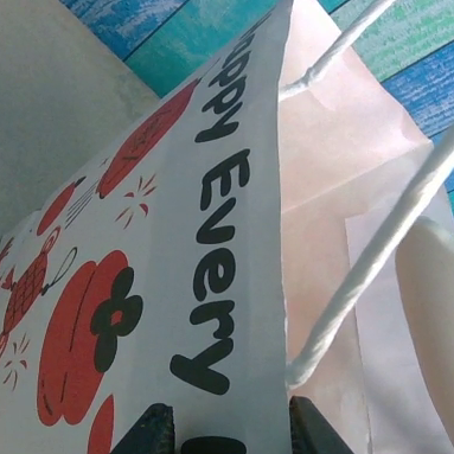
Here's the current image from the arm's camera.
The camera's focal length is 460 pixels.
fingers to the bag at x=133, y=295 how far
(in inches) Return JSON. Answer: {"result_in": 2.1}
